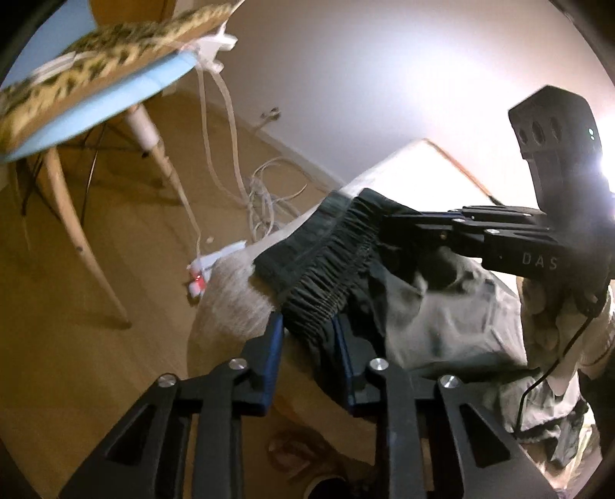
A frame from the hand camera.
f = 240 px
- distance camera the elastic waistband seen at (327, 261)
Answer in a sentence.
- The estimated depth of the elastic waistband seen at (327, 261) from the camera is 156 mm.
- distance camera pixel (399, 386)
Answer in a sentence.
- The estimated depth of pixel (399, 386) from the camera is 62 mm.
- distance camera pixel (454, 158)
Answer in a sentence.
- The estimated depth of pixel (454, 158) from the camera is 517 mm.
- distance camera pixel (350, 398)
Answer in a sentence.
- The estimated depth of pixel (350, 398) from the camera is 65 mm.
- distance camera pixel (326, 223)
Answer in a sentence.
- The estimated depth of pixel (326, 223) from the camera is 179 mm.
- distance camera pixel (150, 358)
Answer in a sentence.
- The estimated depth of pixel (150, 358) from the camera is 372 mm.
